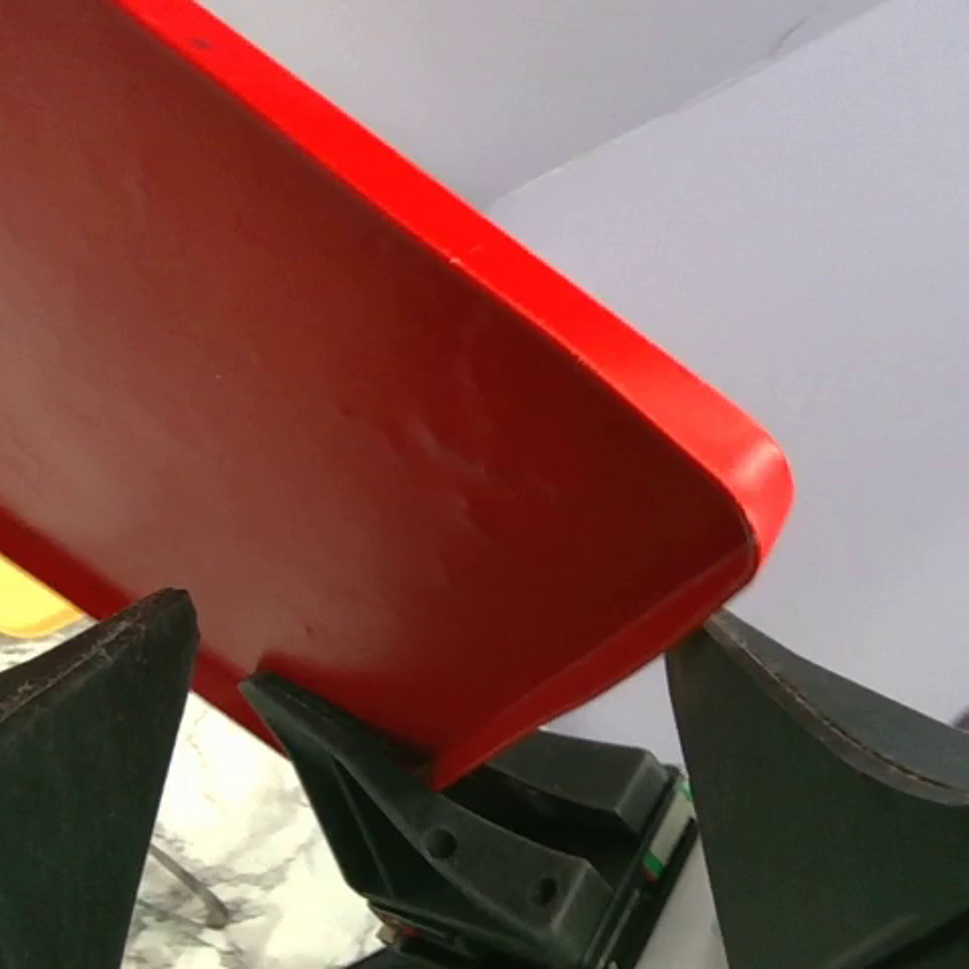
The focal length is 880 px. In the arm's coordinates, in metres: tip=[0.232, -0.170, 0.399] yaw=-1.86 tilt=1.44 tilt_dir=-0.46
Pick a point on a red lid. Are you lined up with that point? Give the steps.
Red lid: pixel (249, 388)
Spot straight below the gripper: (426, 605)
Error right in the picture ≈ -0.021 m
Error up in the picture ≈ 0.045 m
Picture right, in the arm's axes = (cos(yaw), sin(yaw)) = (cos(-1.86), sin(-1.86)) = (-0.285, -0.958)
Picture up, in the arm's axes = (-sin(yaw), cos(yaw)) = (0.958, -0.285)
Move = error right × picture right + error up × picture up = -0.021 × (-0.285, -0.958) + 0.045 × (0.958, -0.285) = (0.049, 0.007) m
Goal = tip + move = (0.232, -0.170) + (0.049, 0.007) = (0.281, -0.163) m
Length of the move = √(0.049² + 0.007²) = 0.049 m
Lined up (within 0.02 m)? 0.049 ≥ 0.02, so no
